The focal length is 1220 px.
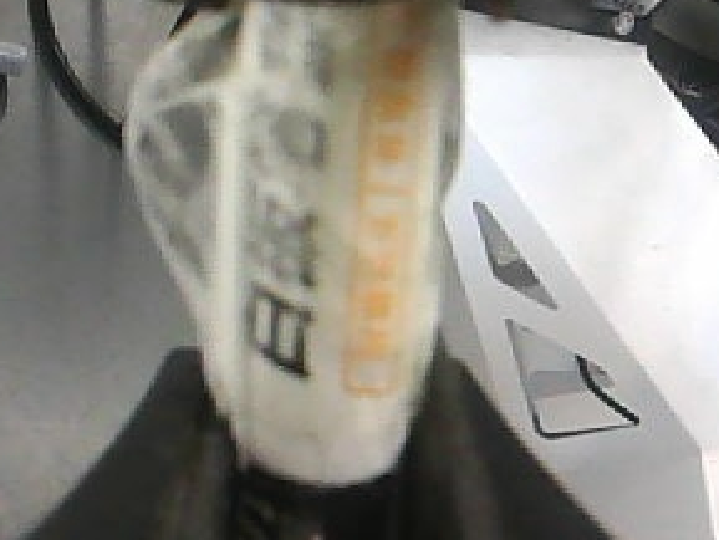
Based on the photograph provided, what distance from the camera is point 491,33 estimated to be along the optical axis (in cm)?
46.5

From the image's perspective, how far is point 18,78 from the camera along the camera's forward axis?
1232mm

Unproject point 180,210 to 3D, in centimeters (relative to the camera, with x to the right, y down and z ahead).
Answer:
(-1.5, -0.5, 10.1)

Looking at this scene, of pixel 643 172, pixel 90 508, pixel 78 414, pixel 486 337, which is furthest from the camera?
pixel 78 414

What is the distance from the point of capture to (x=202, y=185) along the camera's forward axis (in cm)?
9.8

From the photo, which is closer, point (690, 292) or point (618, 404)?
point (690, 292)

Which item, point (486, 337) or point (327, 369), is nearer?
point (327, 369)

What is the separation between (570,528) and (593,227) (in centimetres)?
41.1

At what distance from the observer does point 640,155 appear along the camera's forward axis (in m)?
0.498

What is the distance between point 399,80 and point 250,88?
0.037 ft

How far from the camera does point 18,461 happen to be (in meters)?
1.085

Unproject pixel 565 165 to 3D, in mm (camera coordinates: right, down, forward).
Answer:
(82, -42, 485)

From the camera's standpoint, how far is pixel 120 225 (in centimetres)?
121.2

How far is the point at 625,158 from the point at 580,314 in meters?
0.068

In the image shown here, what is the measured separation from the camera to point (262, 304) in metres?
0.099

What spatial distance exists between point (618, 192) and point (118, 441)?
0.415 metres

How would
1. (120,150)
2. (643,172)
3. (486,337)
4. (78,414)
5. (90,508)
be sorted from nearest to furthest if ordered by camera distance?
(90,508) < (643,172) < (486,337) < (78,414) < (120,150)

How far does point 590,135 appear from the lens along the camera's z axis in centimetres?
48.7

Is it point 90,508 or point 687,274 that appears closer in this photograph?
point 90,508

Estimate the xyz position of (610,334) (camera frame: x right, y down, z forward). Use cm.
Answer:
(10.4, 2.6, 51.3)

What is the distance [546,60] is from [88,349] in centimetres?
76.7

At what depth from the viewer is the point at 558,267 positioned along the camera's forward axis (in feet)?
1.637

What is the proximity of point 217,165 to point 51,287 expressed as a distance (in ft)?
3.616
